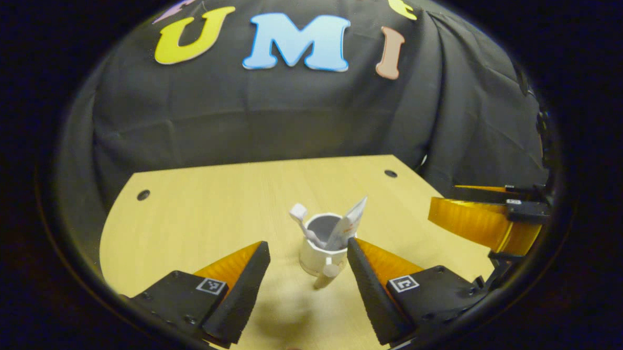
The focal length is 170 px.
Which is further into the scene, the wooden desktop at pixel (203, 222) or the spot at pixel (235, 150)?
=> spot at pixel (235, 150)
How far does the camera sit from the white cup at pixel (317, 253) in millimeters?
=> 201
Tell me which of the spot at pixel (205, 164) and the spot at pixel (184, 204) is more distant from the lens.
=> spot at pixel (205, 164)
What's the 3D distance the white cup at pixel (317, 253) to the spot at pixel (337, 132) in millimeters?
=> 596
